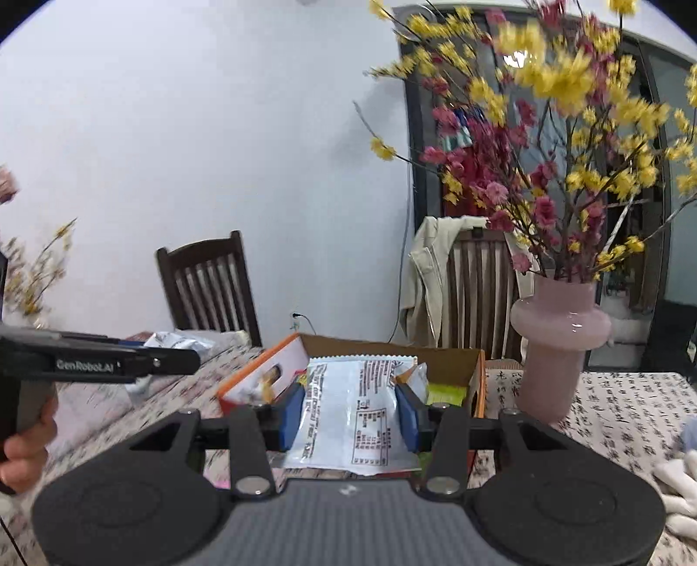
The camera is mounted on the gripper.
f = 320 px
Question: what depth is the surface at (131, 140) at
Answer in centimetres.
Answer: 69.7 cm from the camera.

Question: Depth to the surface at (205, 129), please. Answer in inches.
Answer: Approximately 38.1 in.

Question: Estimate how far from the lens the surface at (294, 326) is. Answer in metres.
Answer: Roughly 1.678 m from the viewpoint.

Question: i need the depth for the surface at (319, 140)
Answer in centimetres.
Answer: Around 164.0 cm.

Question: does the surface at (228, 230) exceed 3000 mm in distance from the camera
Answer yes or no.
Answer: No.

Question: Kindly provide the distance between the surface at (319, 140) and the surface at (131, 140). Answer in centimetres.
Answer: Just about 115.5 cm.

